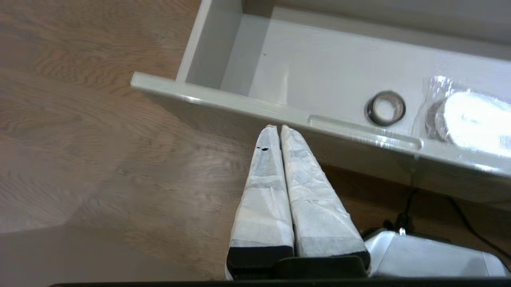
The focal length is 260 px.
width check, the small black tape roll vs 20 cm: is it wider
no
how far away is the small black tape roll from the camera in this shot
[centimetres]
49.3 cm
